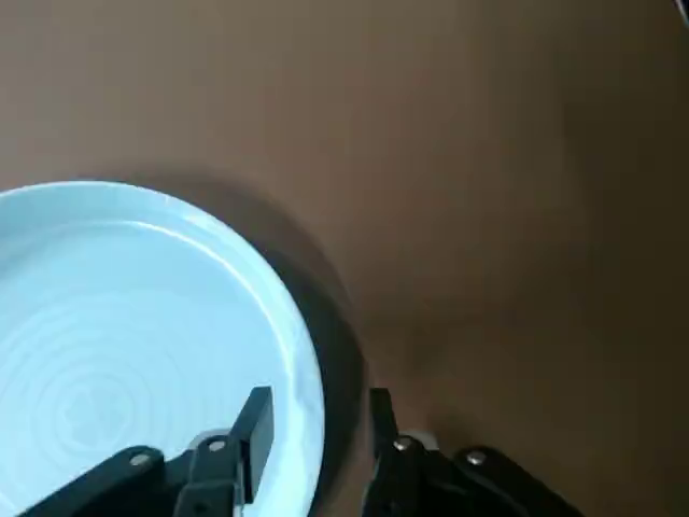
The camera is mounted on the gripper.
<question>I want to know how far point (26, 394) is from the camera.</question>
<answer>Roughly 16.5cm from the viewpoint.</answer>
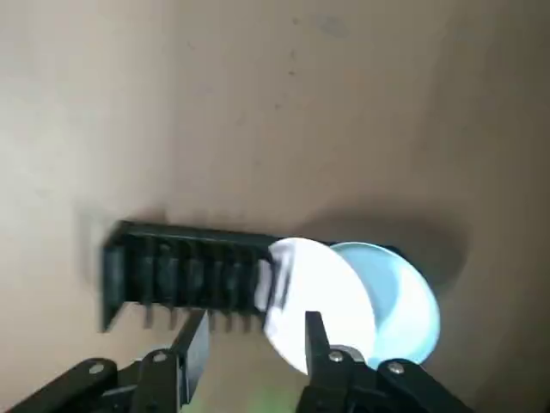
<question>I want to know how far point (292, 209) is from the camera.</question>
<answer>Roughly 46.0cm from the viewpoint.</answer>
